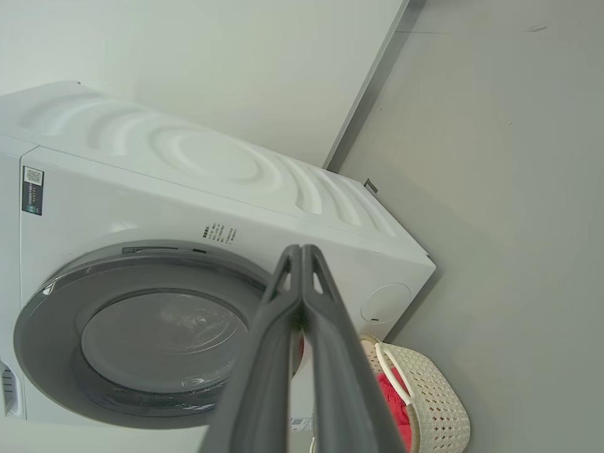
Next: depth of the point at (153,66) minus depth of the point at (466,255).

Around 30.3 cm, I think.

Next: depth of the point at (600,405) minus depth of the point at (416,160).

Around -45.4 cm, I think.

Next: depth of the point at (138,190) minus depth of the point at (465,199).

Around -21.6 cm, I think.

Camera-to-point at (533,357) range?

Roughly 42.7 cm.

